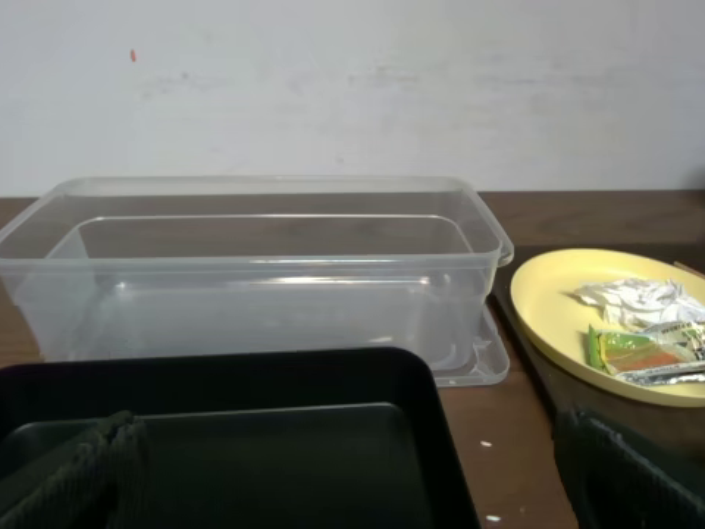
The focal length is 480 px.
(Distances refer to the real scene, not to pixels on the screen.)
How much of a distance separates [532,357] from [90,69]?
54.3 centimetres

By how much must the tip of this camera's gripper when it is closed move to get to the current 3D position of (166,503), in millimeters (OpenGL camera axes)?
(-97, -94, -157)

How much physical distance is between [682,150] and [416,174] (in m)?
0.352

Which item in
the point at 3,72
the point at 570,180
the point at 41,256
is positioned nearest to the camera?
the point at 41,256

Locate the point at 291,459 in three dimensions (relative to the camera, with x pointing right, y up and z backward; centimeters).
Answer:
(-3.6, -11.4, -27.8)

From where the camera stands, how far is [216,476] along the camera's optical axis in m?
0.266

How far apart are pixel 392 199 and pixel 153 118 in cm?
33.7

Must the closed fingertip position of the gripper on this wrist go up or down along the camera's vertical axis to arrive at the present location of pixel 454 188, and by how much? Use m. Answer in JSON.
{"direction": "up", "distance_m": 0.093}

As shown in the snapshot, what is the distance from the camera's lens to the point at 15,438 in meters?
0.285

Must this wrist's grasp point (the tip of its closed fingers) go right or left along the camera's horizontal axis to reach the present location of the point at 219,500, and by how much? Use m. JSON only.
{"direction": "left", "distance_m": 0.070}

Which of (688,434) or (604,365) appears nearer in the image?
(688,434)

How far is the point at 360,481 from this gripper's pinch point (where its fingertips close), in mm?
192

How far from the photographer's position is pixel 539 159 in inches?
24.33

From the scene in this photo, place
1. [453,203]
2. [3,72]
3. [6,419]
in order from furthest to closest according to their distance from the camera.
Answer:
[3,72], [453,203], [6,419]

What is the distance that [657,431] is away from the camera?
30.0 centimetres

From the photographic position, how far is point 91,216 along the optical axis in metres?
0.384

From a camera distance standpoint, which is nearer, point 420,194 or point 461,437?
point 461,437

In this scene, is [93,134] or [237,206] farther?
[93,134]

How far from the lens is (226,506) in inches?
9.89

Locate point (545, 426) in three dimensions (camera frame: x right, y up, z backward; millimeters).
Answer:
(123, -103, -303)

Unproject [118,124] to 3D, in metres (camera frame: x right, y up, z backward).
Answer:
(-0.277, 0.166, -0.559)

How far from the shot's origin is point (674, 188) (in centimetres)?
65.3

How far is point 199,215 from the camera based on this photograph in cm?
40.1

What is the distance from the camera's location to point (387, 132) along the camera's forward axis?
0.588m

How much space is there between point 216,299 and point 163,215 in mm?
146

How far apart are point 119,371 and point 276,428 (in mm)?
101

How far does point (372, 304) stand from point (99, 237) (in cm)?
24.6
